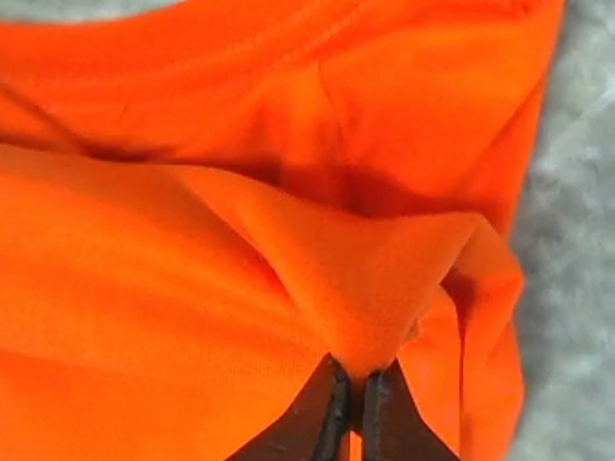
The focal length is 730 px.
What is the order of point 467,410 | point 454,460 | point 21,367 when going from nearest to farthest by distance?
point 454,460 < point 467,410 < point 21,367

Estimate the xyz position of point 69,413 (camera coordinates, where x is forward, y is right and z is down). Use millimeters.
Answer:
(266, -85, 66)

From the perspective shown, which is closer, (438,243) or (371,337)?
(371,337)

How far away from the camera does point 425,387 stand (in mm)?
200

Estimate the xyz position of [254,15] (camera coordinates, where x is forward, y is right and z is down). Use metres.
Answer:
(0.205, -0.014, -0.058)

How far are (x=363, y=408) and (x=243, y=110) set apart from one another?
4.79 inches

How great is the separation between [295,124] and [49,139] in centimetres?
8.0

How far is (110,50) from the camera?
22.3cm

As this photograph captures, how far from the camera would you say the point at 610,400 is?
0.750 feet

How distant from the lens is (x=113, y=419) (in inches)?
10.28

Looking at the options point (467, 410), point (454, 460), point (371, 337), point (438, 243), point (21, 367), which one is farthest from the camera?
point (21, 367)

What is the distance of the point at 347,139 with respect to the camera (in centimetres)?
20.5

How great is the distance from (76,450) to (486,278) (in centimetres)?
16.9

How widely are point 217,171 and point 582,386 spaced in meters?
0.135

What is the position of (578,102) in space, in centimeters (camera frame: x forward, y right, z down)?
(19.5, 7.4, -3.5)

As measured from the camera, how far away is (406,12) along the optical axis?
0.627 feet

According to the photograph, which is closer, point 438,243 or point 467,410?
point 438,243

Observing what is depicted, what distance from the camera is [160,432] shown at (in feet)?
0.846

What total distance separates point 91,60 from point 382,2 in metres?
0.089

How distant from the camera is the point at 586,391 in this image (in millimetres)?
230

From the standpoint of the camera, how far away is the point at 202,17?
211 mm

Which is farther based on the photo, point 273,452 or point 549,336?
point 549,336

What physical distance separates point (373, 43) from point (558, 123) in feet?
0.183
